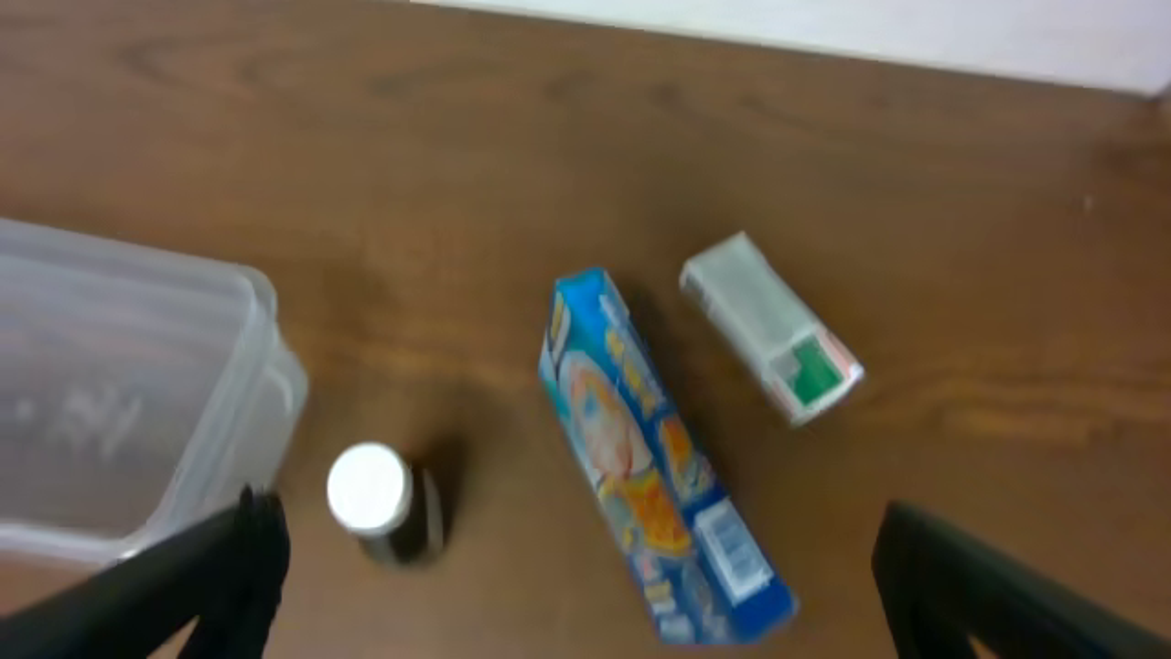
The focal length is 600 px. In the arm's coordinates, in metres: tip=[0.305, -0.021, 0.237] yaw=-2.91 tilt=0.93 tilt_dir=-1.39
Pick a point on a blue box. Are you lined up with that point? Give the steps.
Blue box: at (718, 595)
Going straight down, the gripper lands at: (548, 619)
Error right in the image ≈ 0.066 m
Error up in the image ≈ 0.005 m
Image right, in the arm's axes = (cos(yaw), sin(yaw)) = (cos(-2.91), sin(-2.91)) = (-0.973, -0.230)
Image up, in the arm's axes = (-sin(yaw), cos(yaw)) = (0.230, -0.973)
Move = error right × image right + error up × image up = 0.066 × (-0.973, -0.230) + 0.005 × (0.230, -0.973) = (-0.063, -0.020) m
Goal = tip + move = (0.305, -0.021) + (-0.063, -0.020) = (0.242, -0.041) m
Distance to move = √((-0.063)² + (-0.020)²) = 0.066 m
Lined up (within 0.02 m)? 0.066 ≥ 0.02, so no
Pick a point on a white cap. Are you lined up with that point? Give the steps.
White cap: at (368, 487)
Going straight down, the gripper lands at: (548, 619)
Error right in the image ≈ -0.073 m
Error up in the image ≈ 0.040 m
Image right, in the arm's axes = (cos(yaw), sin(yaw)) = (cos(-2.91), sin(-2.91)) = (-0.973, -0.230)
Image up, in the arm's axes = (-sin(yaw), cos(yaw)) = (0.230, -0.973)
Move = error right × image right + error up × image up = -0.073 × (-0.973, -0.230) + 0.040 × (0.230, -0.973) = (0.080, -0.022) m
Goal = tip + move = (0.305, -0.021) + (0.080, -0.022) = (0.385, -0.043) m
Distance to move = √(0.080² + (-0.022)²) = 0.083 m
Lined up (within 0.02 m)? 0.083 ≥ 0.02, so no
